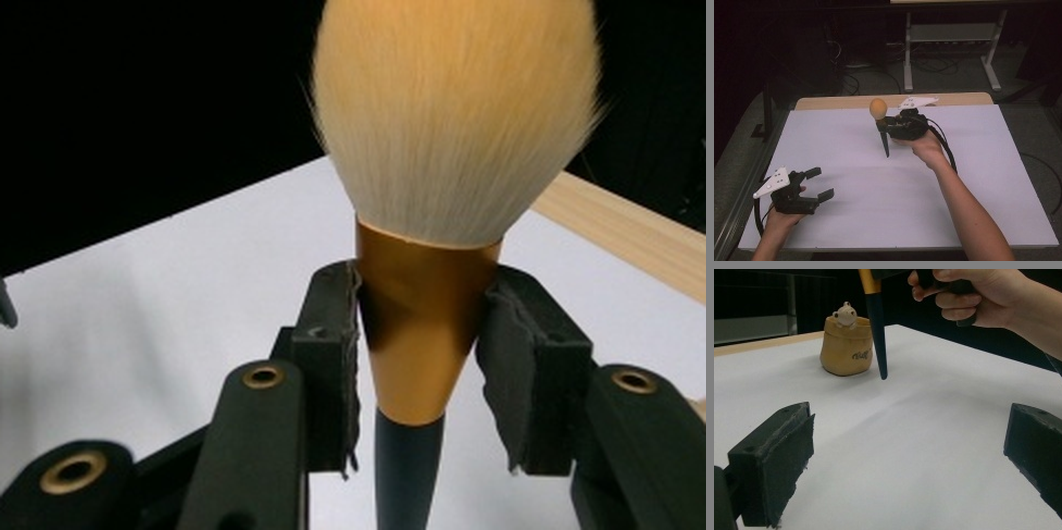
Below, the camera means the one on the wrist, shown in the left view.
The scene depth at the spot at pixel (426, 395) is 3.9 inches.
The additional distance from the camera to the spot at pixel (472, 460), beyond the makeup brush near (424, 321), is 5.9 inches.
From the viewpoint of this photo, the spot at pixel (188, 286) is 14.9 inches away.
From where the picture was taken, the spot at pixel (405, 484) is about 4.8 inches away.
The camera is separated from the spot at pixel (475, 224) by 3.1 inches.
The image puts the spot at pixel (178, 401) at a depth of 11.6 inches.
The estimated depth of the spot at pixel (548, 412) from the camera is 2.8 inches.
